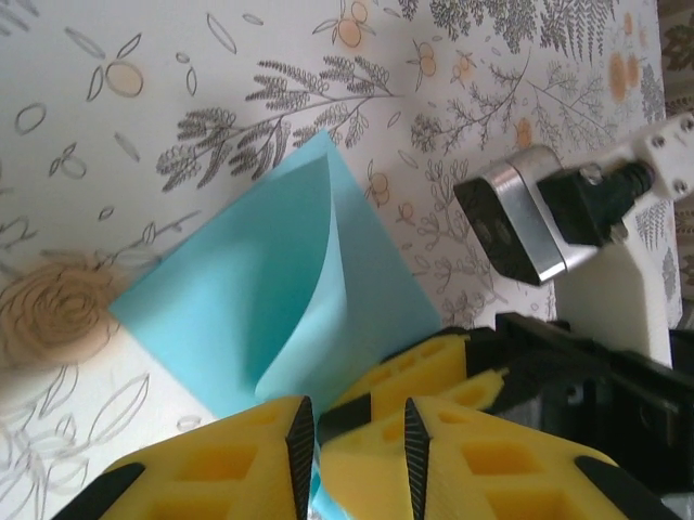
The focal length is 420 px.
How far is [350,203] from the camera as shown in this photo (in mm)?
169

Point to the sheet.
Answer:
(239, 293)

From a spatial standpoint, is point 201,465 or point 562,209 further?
point 562,209

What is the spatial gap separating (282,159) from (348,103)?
40mm

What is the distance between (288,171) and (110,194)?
0.191ft

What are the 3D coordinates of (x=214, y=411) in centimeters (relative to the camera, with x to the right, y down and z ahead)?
(-4.4, 4.8, 13.5)

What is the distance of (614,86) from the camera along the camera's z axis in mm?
352

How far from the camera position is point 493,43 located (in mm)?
233

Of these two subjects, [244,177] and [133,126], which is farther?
[244,177]

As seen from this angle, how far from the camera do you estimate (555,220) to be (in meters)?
0.13

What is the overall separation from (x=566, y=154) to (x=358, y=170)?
198mm

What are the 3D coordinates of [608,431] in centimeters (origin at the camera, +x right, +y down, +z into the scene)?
(7.5, 5.0, 12.1)

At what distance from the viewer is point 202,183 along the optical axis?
0.428 feet

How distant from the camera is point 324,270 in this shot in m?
0.15

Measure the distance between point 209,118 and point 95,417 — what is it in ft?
0.30

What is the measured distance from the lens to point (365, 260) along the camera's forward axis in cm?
17.5

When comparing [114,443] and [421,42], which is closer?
[114,443]

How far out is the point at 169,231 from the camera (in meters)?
0.12
